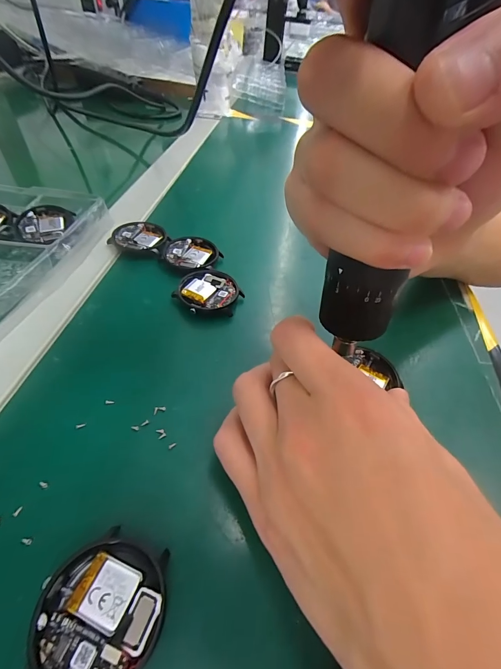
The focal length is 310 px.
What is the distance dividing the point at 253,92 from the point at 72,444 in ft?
2.252

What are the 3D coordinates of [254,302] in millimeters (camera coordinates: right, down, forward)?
(13, -108, 1035)

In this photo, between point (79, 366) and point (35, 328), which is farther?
point (35, 328)

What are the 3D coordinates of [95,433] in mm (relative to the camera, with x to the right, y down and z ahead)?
(-81, 52, 163)

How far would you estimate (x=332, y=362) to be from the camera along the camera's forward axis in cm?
11.7

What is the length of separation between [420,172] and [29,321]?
0.782 feet

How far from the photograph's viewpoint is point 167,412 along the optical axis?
0.175 m

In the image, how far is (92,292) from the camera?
0.236 m

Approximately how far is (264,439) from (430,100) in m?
0.114

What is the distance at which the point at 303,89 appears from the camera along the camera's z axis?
8.9cm

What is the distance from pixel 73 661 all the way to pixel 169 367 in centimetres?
13.0

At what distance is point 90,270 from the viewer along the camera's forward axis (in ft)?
0.815

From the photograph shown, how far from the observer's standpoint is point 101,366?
19.1 cm

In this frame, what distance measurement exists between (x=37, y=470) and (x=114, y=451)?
3.4 cm

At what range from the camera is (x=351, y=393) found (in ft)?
0.341

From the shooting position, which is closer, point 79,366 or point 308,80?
point 308,80

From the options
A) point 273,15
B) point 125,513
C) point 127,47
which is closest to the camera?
point 125,513

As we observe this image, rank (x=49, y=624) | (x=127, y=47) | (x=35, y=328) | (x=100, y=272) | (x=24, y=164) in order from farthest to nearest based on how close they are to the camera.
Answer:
(x=24, y=164) > (x=127, y=47) > (x=100, y=272) > (x=35, y=328) > (x=49, y=624)

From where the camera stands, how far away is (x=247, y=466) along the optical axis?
5.14 inches

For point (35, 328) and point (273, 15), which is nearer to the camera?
point (35, 328)

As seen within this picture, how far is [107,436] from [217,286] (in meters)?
0.128

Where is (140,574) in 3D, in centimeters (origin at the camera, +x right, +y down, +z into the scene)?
(-4.3, 9.4, 12.3)

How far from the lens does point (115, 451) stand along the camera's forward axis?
15.9 cm
